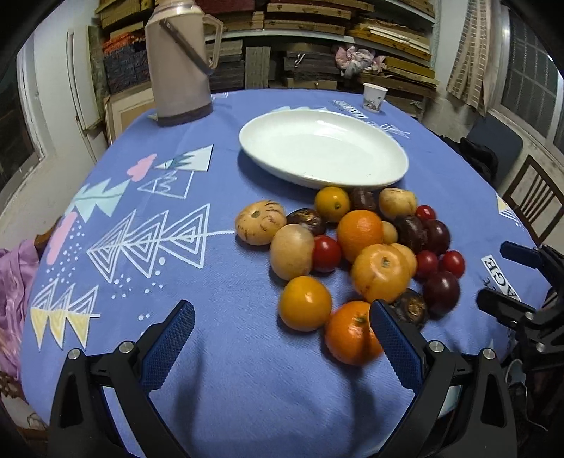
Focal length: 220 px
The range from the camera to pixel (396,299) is 5.3 inches.
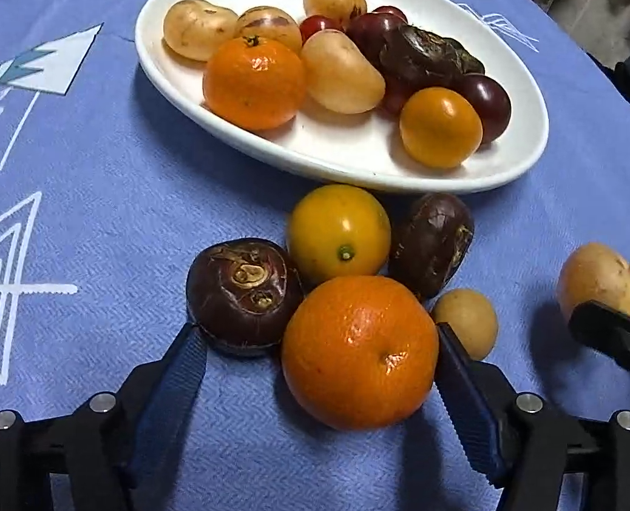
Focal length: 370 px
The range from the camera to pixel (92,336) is 4.5 inches.
